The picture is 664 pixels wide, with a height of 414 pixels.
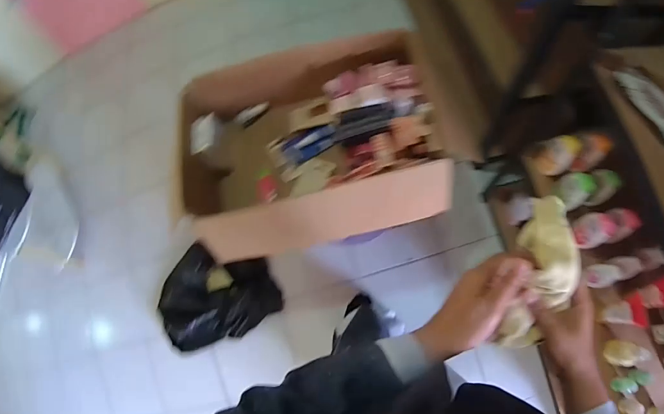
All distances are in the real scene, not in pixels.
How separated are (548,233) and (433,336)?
0.502 ft

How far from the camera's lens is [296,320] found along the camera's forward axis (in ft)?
4.285

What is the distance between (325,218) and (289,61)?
36.4cm

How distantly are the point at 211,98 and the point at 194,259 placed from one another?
644 millimetres

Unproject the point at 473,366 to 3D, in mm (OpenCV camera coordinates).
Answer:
(457, 534, 1174)

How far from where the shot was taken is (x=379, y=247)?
1296 millimetres

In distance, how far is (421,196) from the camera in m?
0.816

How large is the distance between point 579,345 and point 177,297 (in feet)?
4.242

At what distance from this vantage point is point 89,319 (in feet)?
4.484

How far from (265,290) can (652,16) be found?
135.8 centimetres

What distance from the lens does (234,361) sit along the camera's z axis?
1269mm

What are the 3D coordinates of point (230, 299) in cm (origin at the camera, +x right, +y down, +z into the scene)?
(-35.8, 30.7, 130.5)

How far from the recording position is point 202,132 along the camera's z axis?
0.884 meters

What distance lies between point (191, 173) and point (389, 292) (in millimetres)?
770

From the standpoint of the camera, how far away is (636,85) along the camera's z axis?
488 mm

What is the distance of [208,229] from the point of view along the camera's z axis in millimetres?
829

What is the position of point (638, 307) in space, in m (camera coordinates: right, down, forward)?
(0.625, 0.205, 0.613)

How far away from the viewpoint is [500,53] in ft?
3.249
